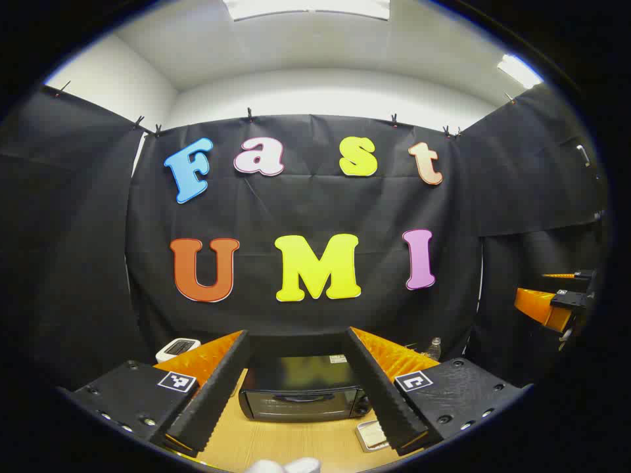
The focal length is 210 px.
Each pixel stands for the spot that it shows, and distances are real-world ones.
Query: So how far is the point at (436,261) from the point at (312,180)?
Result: around 66.5 cm
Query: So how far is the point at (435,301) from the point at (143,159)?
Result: around 157.6 cm
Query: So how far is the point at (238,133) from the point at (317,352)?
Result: around 111.0 cm
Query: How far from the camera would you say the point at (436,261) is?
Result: around 81.5 cm
